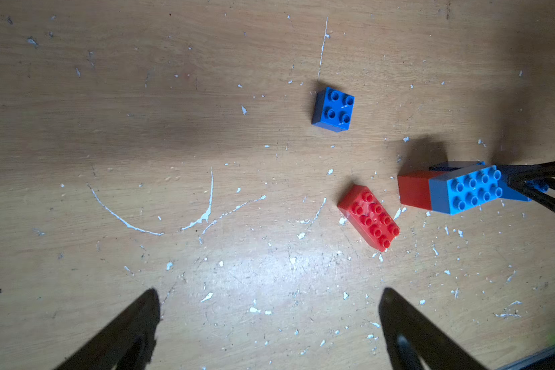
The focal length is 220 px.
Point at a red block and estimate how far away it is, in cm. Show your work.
Pixel: (360, 207)
Edges: (348, 192), (390, 242)
Size in the image = sqrt((390 - 348)^2 + (242 - 192)^2) = 65 px
Actual size: about 6.7 cm
Depth = focal length * actual size / size in the image = 220 * 6.7 / 65 = 22.7 cm
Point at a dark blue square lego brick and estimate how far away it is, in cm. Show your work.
Pixel: (333, 104)
Edges: (315, 106), (351, 113)
Size in the image = sqrt((351 - 315)^2 + (113 - 106)^2) = 37 px
Actual size: about 3.7 cm
Depth = focal length * actual size / size in the image = 220 * 3.7 / 37 = 22.0 cm
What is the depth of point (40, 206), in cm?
17.8
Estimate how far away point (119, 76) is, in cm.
18.7
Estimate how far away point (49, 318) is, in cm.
18.4
